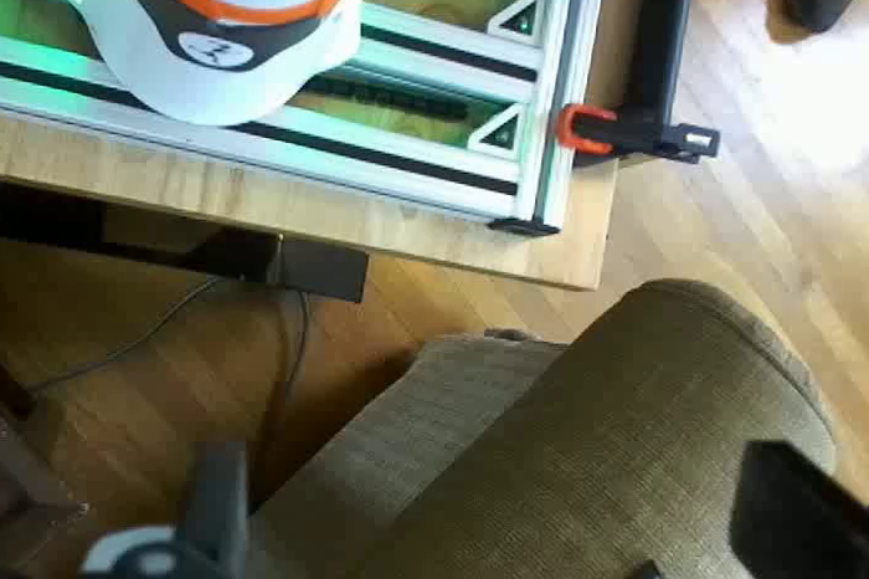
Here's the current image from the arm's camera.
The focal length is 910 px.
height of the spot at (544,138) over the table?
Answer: Approximately 3.8 in.
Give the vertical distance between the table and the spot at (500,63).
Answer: Approximately 3.6 in.
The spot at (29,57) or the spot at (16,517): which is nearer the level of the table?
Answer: The spot at (16,517).
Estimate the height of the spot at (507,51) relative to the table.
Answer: Approximately 3.8 in.
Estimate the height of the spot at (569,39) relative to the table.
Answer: Approximately 3.8 in.
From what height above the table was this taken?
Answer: Approximately 26.0 in.
